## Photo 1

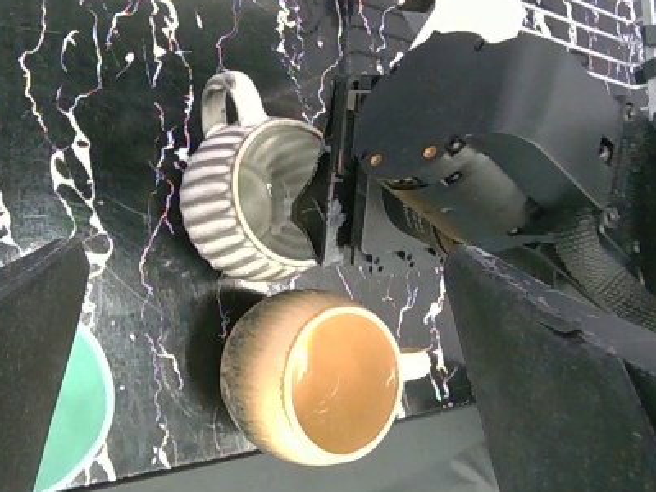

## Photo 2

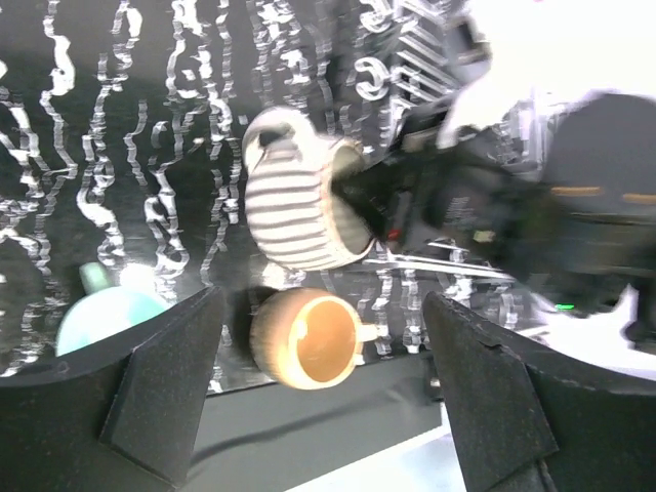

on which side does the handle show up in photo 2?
left
